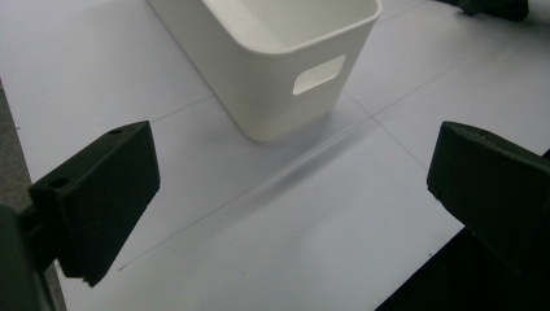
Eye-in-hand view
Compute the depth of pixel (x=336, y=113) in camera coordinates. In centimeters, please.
24
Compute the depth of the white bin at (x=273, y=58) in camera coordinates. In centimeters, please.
14
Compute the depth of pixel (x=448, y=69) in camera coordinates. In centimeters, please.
29
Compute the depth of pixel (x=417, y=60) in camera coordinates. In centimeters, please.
29
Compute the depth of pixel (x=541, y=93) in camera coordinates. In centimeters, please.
28
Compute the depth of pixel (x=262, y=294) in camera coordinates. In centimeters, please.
17
